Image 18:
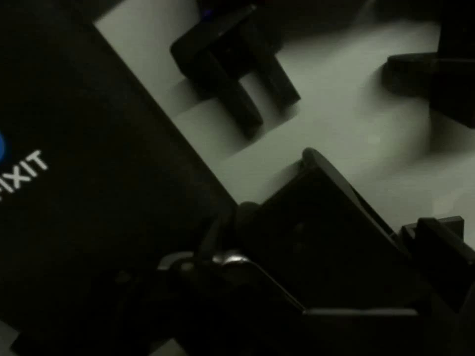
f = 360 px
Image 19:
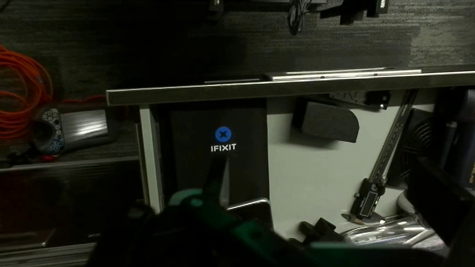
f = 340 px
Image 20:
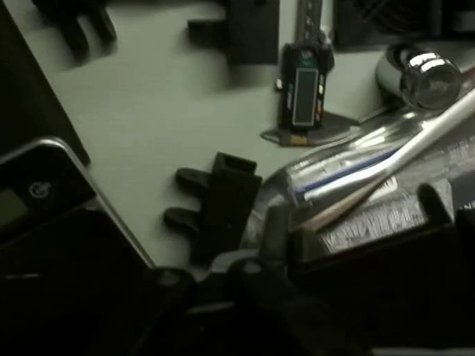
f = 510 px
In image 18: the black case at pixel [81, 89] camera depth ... 147 millimeters
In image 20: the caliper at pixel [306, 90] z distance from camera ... 362 millimeters
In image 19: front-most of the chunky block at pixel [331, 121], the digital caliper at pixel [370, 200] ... the chunky block
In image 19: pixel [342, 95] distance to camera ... 468 millimeters
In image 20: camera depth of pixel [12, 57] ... 333 millimeters
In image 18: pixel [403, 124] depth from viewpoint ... 176 millimeters
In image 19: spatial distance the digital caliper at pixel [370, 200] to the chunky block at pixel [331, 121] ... 162 millimeters
